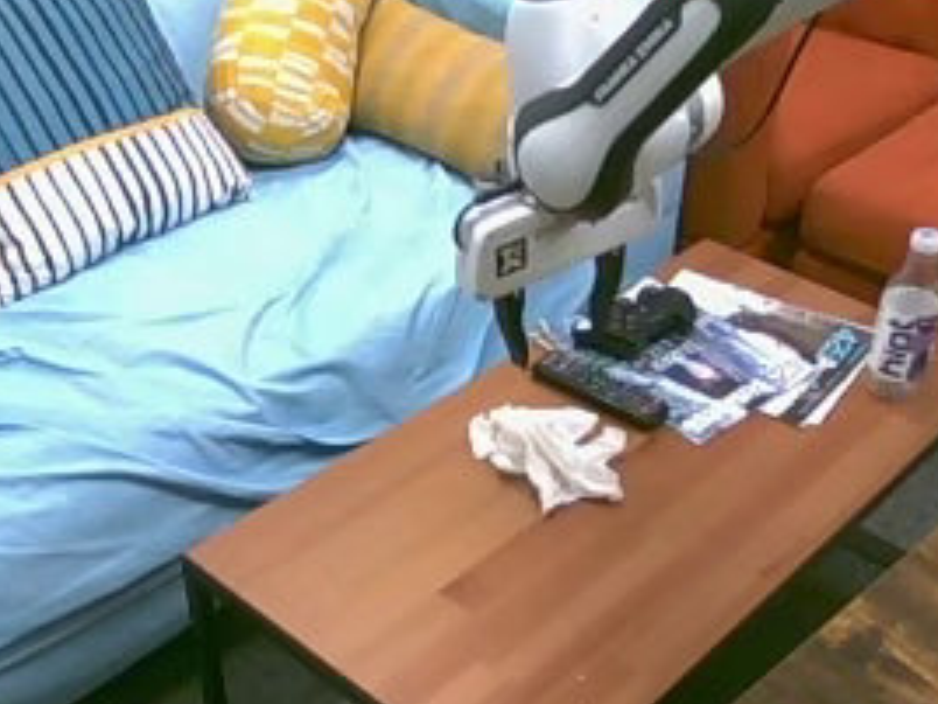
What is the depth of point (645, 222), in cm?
122.5
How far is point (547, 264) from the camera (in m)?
1.184
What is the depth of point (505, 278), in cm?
116.5
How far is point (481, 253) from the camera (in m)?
1.135
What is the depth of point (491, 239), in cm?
113.3
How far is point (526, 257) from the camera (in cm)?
116.6
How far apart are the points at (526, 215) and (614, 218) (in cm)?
9.9
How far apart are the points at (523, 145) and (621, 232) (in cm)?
24.9
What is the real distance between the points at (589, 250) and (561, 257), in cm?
3.0
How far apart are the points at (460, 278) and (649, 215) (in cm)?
18.6
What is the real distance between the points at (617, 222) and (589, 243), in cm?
3.2
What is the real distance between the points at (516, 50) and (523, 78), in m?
0.022
